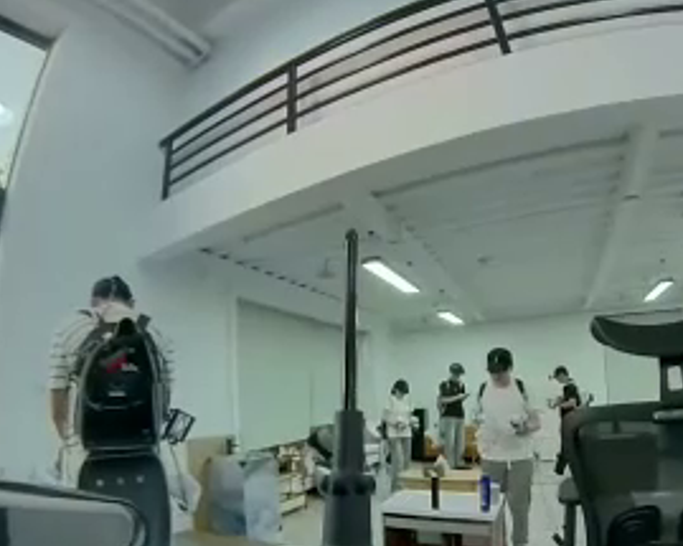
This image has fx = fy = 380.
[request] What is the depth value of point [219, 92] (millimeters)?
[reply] Roughly 3643 millimeters from the viewpoint.
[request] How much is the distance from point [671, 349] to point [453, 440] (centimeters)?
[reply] Just about 521.3 centimeters.
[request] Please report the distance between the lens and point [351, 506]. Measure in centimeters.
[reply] Estimated at 8.5 centimeters.
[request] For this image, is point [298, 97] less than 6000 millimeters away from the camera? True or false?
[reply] True.
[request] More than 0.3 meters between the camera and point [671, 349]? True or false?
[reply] True.
